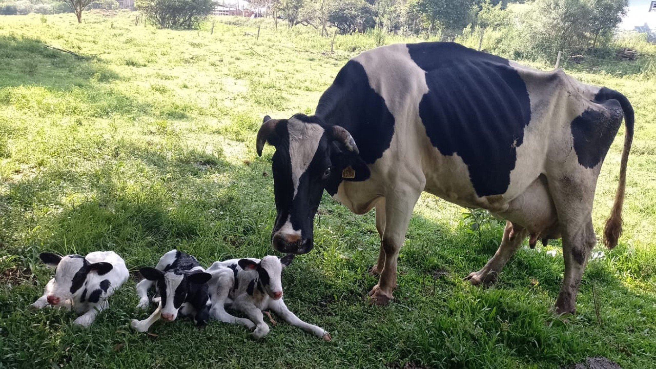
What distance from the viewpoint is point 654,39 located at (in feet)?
78.9

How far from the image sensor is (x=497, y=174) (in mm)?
3852

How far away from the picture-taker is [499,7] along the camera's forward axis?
129 feet

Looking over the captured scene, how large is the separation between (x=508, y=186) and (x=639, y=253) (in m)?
2.43

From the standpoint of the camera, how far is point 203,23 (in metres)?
31.2

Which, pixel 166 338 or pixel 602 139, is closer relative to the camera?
pixel 166 338

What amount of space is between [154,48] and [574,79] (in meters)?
16.7

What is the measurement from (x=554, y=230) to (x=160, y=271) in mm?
3511

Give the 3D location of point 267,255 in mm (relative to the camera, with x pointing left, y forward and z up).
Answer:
(506, 3801, -596)

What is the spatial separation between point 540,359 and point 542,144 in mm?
1750

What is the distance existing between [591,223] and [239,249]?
3285 millimetres

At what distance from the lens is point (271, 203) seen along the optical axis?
559 cm

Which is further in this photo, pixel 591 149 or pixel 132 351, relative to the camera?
pixel 591 149

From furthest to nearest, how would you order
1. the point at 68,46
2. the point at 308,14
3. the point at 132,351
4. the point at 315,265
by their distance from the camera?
the point at 308,14, the point at 68,46, the point at 315,265, the point at 132,351

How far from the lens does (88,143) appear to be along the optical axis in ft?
21.3

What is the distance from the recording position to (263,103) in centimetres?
1118

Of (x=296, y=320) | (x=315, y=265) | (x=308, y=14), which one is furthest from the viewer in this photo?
(x=308, y=14)

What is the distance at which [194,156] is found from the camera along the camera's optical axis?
6789 mm

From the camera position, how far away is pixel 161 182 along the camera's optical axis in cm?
566

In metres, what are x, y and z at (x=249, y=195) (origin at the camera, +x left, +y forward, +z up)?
(0.99, 5.76, -0.14)

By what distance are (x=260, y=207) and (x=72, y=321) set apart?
2656mm

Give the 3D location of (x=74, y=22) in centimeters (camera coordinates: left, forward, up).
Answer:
(1481, 2656, 948)

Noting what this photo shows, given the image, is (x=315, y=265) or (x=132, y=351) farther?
(x=315, y=265)
